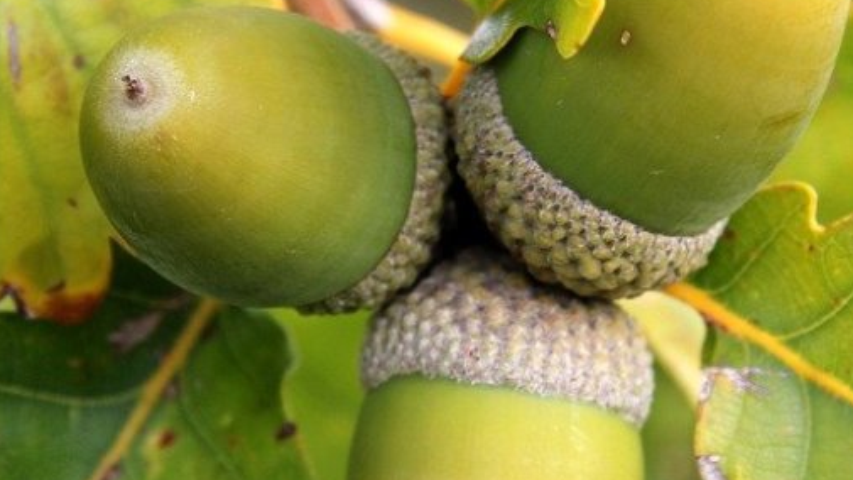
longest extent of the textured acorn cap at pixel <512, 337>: 17 mm
